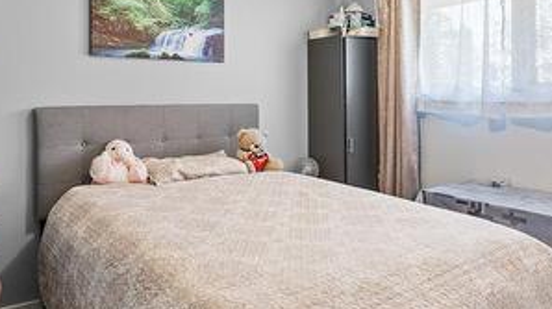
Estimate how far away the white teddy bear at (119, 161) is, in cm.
282.8
